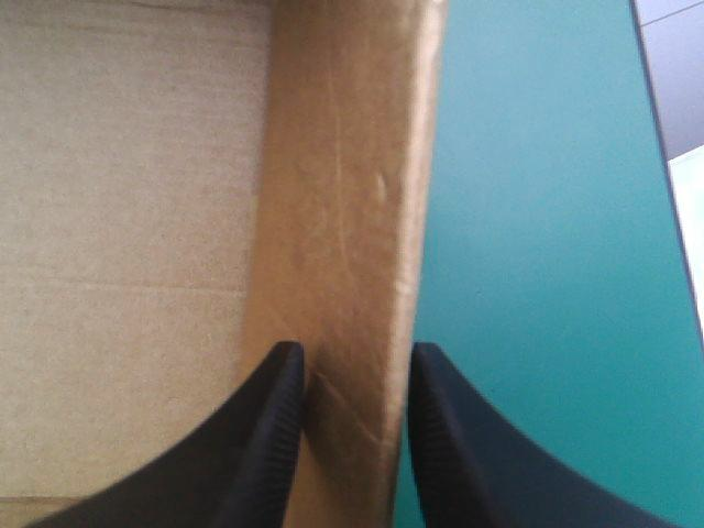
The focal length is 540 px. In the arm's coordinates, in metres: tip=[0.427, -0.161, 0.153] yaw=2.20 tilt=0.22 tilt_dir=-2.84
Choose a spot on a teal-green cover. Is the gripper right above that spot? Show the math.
Teal-green cover: at (556, 297)
Where the gripper would land: (356, 381)
Offset right in the picture ≈ 0.078 m
Offset up in the picture ≈ 0.000 m
Picture right, in the arm's axes = (cos(yaw), sin(yaw)) = (cos(2.20), sin(2.20)) = (-0.589, 0.808)
Picture up, in the arm's axes = (-sin(yaw), cos(yaw)) = (-0.808, -0.589)
Move = offset right × picture right + offset up × picture up = 0.078 × (-0.589, 0.808) + 0.000 × (-0.808, -0.589) = (-0.046, 0.063) m
New position = tip + move = (0.427, -0.161) + (-0.046, 0.063) = (0.381, -0.098) m
Length of the move = √((-0.046)² + 0.063²) = 0.078 m
Lined up (within 0.02 m)? 0.078 ≥ 0.02, so no
